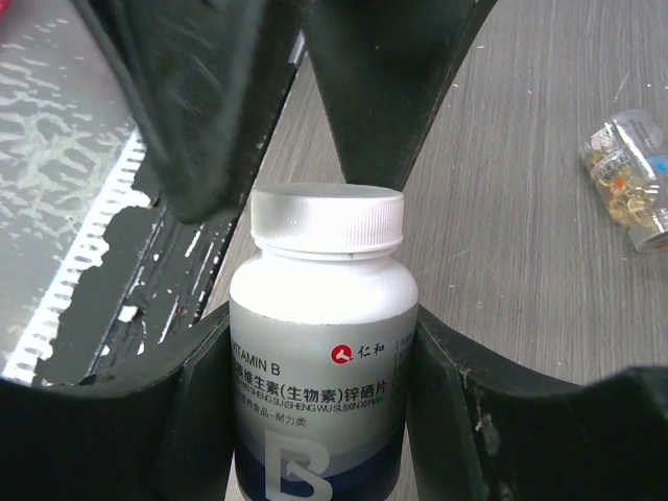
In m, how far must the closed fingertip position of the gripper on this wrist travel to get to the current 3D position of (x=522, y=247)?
0.22

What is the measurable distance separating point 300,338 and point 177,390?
2.7 centimetres

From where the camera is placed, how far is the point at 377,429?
9.9 centimetres

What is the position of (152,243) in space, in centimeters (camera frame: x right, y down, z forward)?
(-14.2, -0.9, 33.1)

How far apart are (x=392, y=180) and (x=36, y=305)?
0.32 m

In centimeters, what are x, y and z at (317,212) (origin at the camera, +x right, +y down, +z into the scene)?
(-0.2, -1.0, 9.2)

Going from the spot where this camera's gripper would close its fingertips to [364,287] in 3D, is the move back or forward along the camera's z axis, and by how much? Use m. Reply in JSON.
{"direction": "back", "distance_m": 0.056}

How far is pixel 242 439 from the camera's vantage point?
10.4 cm

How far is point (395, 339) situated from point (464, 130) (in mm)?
304

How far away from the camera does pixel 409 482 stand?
0.25 m

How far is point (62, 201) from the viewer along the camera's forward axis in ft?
1.16

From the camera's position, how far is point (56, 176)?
36.4 centimetres

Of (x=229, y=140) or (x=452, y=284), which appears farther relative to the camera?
(x=452, y=284)

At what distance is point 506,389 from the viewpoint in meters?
0.06

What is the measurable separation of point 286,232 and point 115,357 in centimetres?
26.0

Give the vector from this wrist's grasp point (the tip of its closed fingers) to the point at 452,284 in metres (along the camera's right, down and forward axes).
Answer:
(0.093, 0.003, 0.149)

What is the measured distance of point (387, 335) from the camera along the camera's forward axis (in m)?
0.10

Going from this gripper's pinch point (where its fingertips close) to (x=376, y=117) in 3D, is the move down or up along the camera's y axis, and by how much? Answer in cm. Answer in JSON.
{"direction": "up", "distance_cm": 6.1}

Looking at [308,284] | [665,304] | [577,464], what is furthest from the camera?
[665,304]

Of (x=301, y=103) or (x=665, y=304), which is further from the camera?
(x=301, y=103)

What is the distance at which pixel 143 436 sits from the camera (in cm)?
6.5

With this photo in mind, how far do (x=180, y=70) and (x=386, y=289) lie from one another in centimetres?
6.1

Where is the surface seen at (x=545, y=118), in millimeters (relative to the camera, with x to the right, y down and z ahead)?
(188, -119, 352)

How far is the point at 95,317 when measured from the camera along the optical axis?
0.31 m

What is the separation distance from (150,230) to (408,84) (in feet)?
0.90

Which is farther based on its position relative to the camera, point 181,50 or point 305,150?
point 305,150

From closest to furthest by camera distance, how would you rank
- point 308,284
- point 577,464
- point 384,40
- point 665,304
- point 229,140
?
point 577,464
point 229,140
point 308,284
point 384,40
point 665,304
